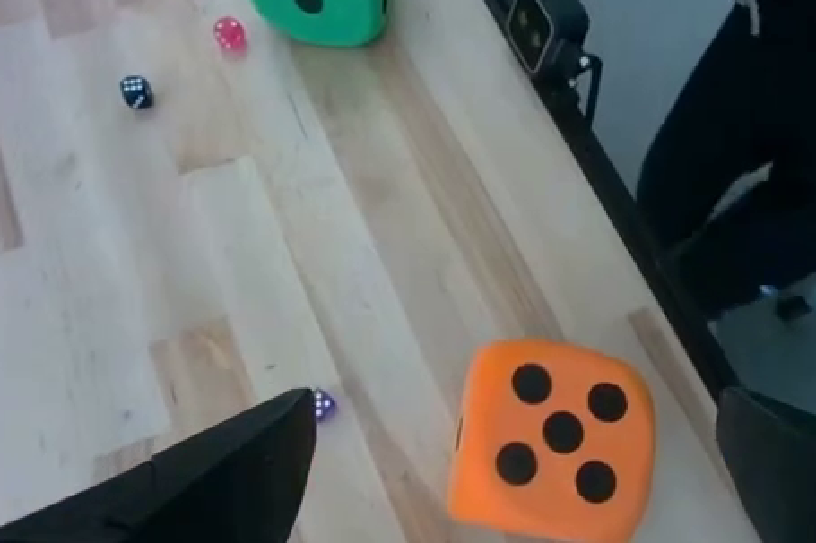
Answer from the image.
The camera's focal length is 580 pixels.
How much distance lies between the bright green die at (329, 13) and the orange die at (553, 470), point to point? Reply in plain English.
Answer: The segment joining the bright green die at (329, 13) and the orange die at (553, 470) has a length of 297mm.
camera to the orange die at (553, 470) distance pls
Reply in plain English.
Answer: From the lens, the orange die at (553, 470) is about 229mm away.
Determine whether the orange die at (553, 470) is narrower than 100mm. Answer yes or no.
Answer: Yes.
